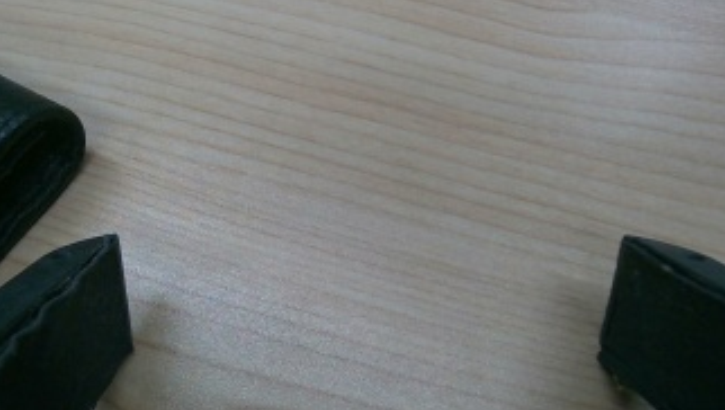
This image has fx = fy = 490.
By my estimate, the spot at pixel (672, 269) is 0.07 m from the camera.
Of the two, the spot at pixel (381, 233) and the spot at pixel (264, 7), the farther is the spot at pixel (264, 7).
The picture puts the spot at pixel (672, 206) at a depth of 0.11 m.
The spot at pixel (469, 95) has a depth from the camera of 0.13 m.
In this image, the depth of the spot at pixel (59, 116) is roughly 0.10 m.
